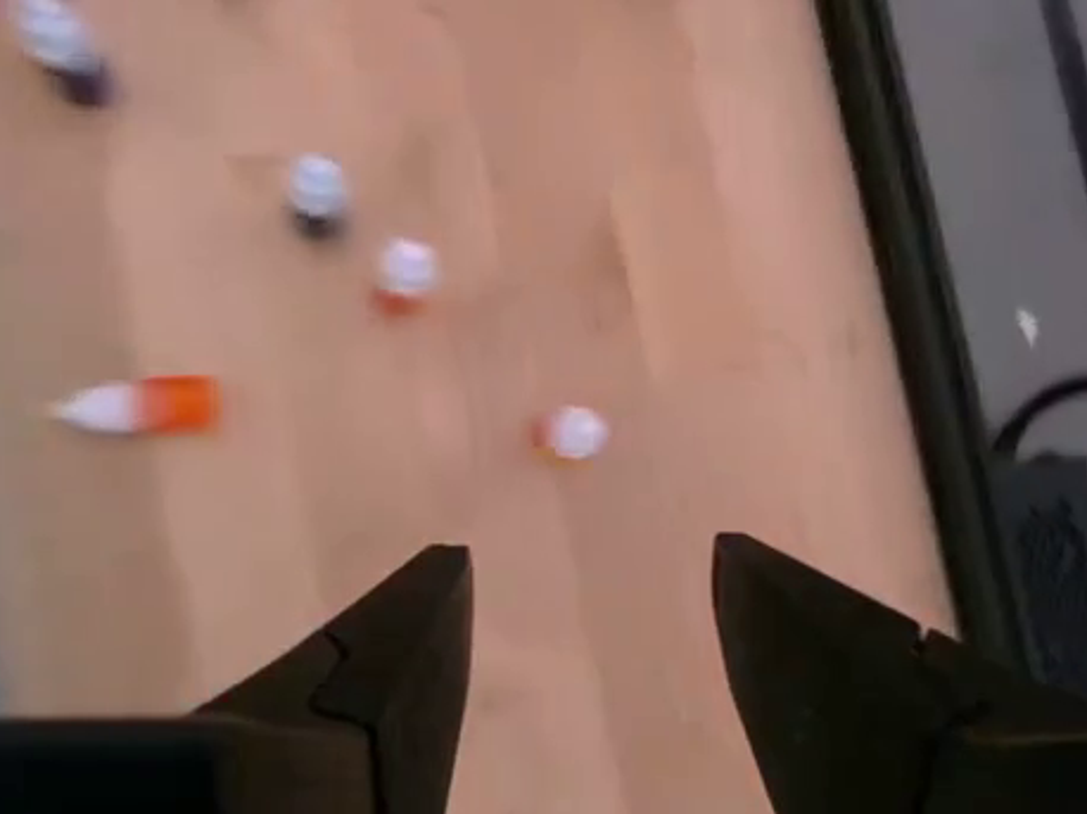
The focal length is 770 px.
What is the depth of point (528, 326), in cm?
29.5
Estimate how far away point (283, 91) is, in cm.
28.5
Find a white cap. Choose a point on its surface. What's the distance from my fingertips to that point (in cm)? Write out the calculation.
Where the fingertips would meet: at (595, 563), depth ≈ 10.9 cm
White cap: at (319, 191), depth ≈ 24.9 cm
Ahead = object depth − fingertip depth = 24.9 − 10.9 = 14.0 cm
Right of the fingertips ≈ -7.6 cm
Down from the fingertips ≈ -9.7 cm
Total distance = √(ahead² + right² + down²) = √(14.0² + (-7.6)² + (-9.7)²) = 18.7 cm
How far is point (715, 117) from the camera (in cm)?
31.8
